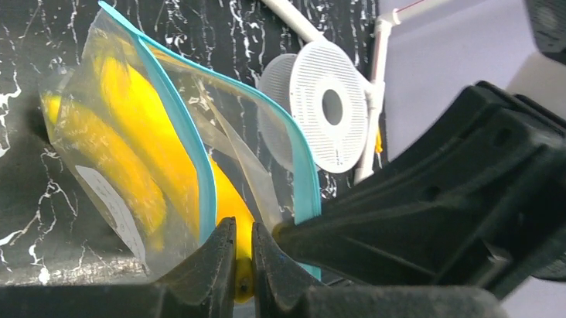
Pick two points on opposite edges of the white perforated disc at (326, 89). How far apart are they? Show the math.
Actual size ≈ 19.5 cm
Edge pixels: (321, 41), (335, 172)
Size in the image = sqrt((335 - 321)^2 + (172 - 41)^2) = 132 px
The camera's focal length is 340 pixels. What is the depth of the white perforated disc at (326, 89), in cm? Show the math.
Depth = focal length * actual size / size in the image = 340 * 19.5 / 132 = 50.2 cm
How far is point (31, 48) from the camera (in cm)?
30.4
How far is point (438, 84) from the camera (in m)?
0.72
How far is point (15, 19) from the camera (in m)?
0.30
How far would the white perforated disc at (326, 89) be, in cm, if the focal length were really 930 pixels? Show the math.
Depth = focal length * actual size / size in the image = 930 * 19.5 / 132 = 137.4 cm
